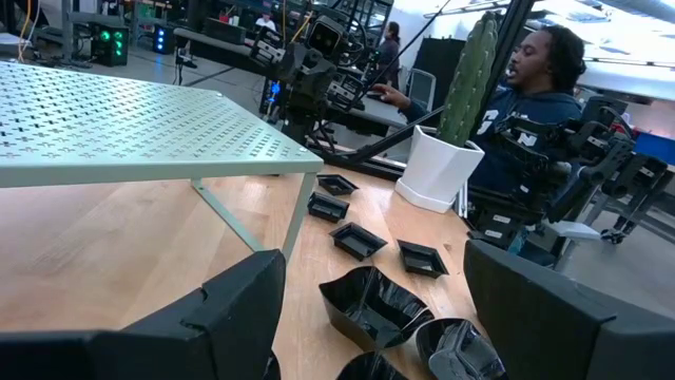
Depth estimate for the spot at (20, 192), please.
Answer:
The spot at (20, 192) sits 371 mm from the camera.
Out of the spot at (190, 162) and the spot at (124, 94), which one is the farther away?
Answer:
Given the spot at (190, 162) and the spot at (124, 94), the farther one from the lens is the spot at (124, 94).
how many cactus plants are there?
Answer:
just one
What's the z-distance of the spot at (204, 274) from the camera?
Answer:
Relative to the camera, the spot at (204, 274) sits at a depth of 340 mm.
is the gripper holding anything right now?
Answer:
no, its jaws are open and nothing is gripped between them.
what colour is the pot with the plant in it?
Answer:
white
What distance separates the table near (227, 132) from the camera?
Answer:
In camera coordinates, the table near (227, 132) has a depth of 317 mm.
